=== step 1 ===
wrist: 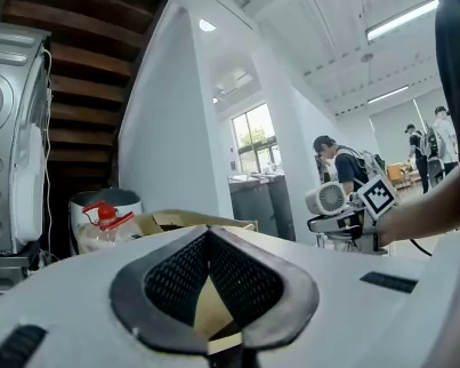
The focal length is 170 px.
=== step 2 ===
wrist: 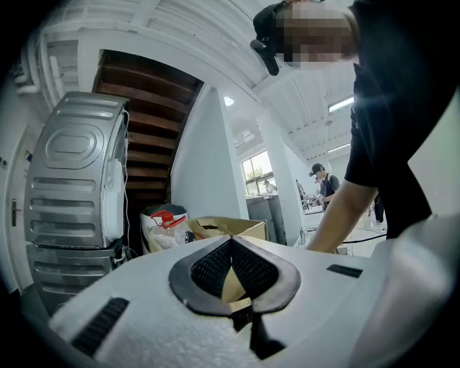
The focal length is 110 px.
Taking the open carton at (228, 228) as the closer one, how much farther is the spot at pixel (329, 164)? Roughly 3.71 metres.
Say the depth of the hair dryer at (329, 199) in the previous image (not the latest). Roughly 0.37 metres.
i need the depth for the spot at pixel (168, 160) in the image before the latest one Estimated at 1.14 metres.
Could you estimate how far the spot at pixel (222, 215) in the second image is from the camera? Estimated at 0.94 metres.
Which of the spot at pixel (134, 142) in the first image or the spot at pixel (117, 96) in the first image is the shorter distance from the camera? Pretty sure it's the spot at pixel (117, 96) in the first image.
